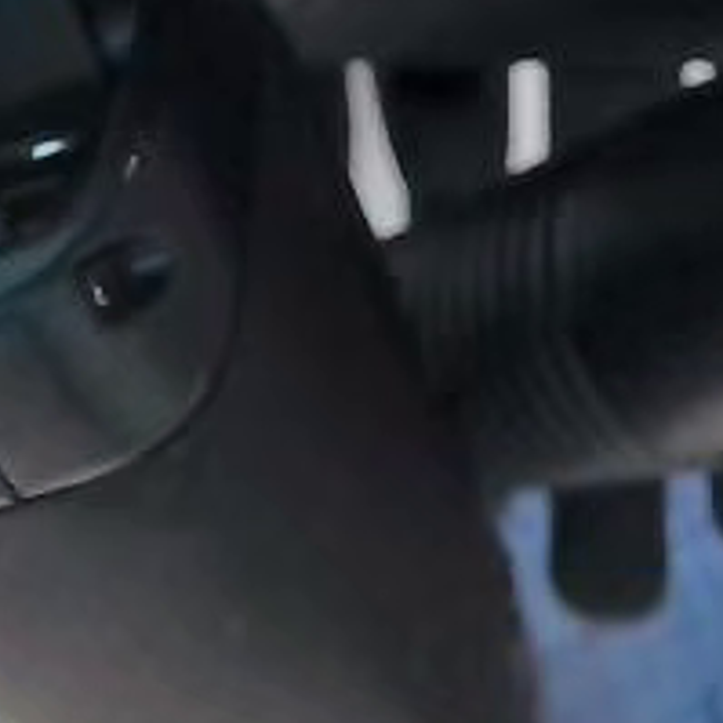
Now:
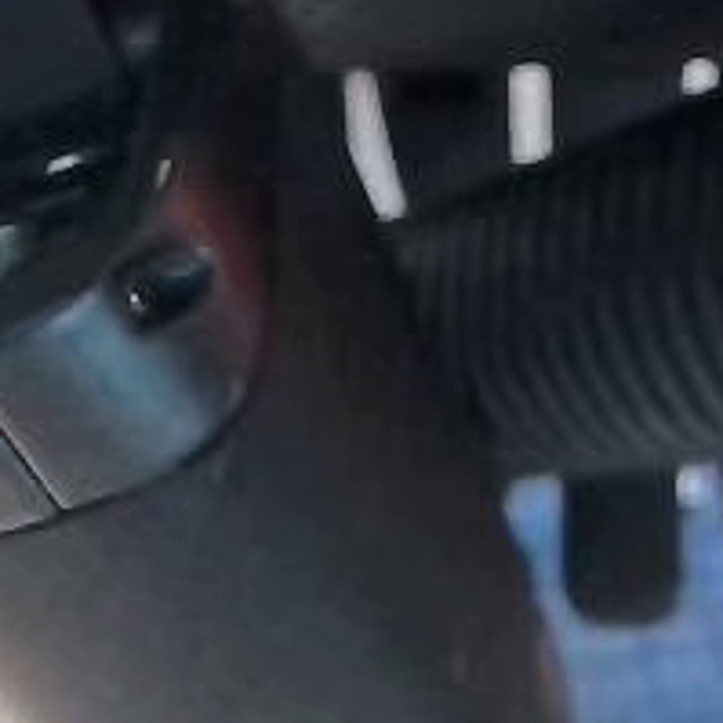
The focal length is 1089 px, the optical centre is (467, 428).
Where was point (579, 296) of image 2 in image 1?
moved
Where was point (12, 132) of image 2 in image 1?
on the gripper
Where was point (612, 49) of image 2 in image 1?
on the gripper
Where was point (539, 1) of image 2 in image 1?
on the gripper
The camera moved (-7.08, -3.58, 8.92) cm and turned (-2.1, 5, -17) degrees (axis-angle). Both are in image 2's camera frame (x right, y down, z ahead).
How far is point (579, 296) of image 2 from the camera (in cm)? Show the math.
Match in image 1: it moved, so can't triangulate
Estimated depth ≈ 7.7 cm
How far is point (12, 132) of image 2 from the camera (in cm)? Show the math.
Match in image 1: it moves with the camera, so can't triangulate
Estimated depth ≈ 5.6 cm
